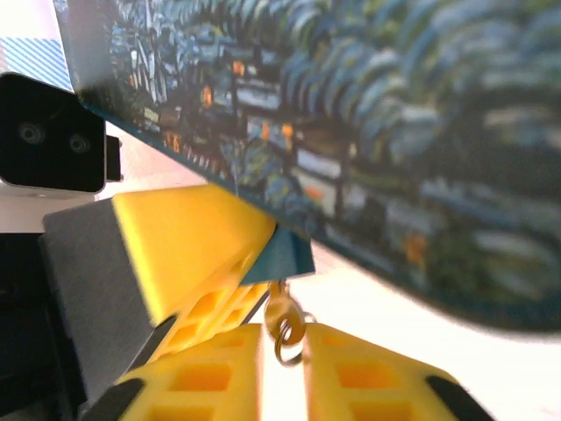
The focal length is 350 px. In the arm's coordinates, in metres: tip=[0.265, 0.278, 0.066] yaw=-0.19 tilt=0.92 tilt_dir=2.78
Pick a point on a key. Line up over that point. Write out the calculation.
Key: pixel (282, 309)
Where the gripper would land: (281, 341)
Error right in the picture ≈ -0.002 m
Error up in the picture ≈ 0.009 m
Picture right, in the arm's axes = (cos(yaw), sin(yaw)) = (cos(-0.19), sin(-0.19)) = (0.982, -0.189)
Picture up, in the arm's axes = (-sin(yaw), cos(yaw)) = (0.189, 0.982)
Move = error right × picture right + error up × picture up = -0.002 × (0.982, -0.189) + 0.009 × (0.189, 0.982) = (0.000, 0.009) m
Target = tip + move = (0.265, 0.278) + (0.000, 0.009) = (0.265, 0.287) m
Distance to move = √(0.000² + 0.009²) = 0.009 m
Lined up already (within 0.02 m)? 0.009 < 0.02, so yes
